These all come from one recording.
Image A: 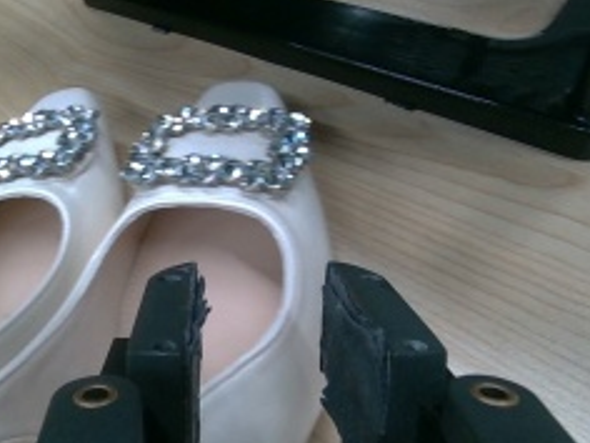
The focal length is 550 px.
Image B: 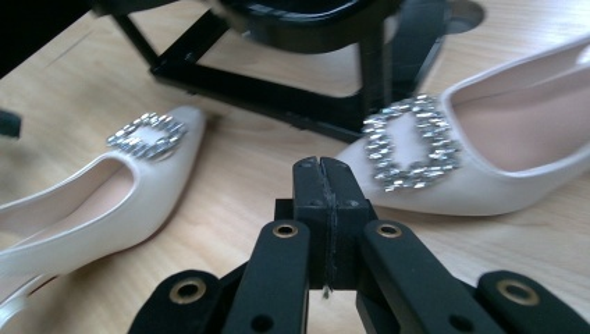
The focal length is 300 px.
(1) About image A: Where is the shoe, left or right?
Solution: Left.
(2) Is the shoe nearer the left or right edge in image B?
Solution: Right.
